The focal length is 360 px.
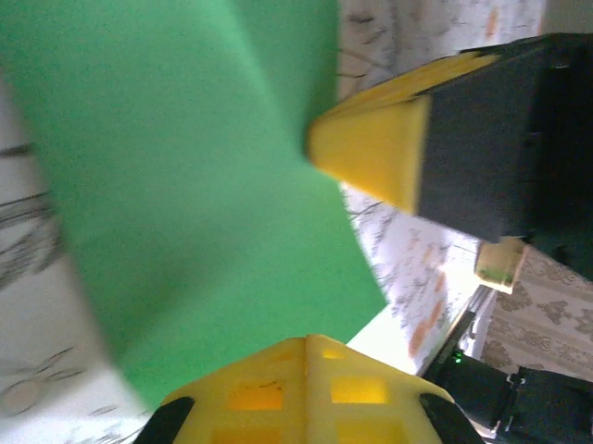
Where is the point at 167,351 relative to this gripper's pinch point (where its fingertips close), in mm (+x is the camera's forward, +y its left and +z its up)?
(8, 39, -2)

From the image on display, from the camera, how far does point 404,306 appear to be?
26.1 cm

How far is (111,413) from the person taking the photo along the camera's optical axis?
93mm

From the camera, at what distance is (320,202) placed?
140mm

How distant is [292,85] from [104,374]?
0.095m

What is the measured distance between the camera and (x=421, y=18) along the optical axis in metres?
0.164

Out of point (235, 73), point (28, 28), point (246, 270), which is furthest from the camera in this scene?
point (246, 270)

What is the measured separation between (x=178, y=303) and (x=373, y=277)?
0.126 metres

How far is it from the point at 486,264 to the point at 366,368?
0.409m

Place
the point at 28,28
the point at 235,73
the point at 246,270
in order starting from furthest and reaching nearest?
the point at 246,270
the point at 235,73
the point at 28,28

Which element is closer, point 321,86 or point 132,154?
point 132,154

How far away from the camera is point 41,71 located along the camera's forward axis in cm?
6.3

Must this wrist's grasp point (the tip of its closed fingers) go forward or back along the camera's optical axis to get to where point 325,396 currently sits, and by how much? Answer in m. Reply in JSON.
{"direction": "back", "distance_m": 0.030}

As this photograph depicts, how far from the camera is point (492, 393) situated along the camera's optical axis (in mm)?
362

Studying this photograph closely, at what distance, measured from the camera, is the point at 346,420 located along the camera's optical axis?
0.058m

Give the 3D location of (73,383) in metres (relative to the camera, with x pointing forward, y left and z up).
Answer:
(0.083, 0.053, -0.037)

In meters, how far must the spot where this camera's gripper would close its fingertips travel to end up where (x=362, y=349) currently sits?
0.137

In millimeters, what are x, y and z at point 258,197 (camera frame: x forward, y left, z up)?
(114, 13, 8)

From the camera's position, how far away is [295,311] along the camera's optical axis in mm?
147

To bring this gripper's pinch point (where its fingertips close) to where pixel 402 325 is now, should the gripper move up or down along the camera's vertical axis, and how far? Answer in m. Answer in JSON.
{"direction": "down", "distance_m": 0.042}

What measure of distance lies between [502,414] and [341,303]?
0.291m

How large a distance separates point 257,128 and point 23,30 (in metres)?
0.057

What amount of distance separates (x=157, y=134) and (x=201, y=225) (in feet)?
0.090

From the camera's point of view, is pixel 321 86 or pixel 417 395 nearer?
pixel 417 395

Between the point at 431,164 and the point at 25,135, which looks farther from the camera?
the point at 431,164

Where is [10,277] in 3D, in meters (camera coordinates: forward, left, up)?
(0.068, 0.055, -0.011)

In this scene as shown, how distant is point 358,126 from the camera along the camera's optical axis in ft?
0.357
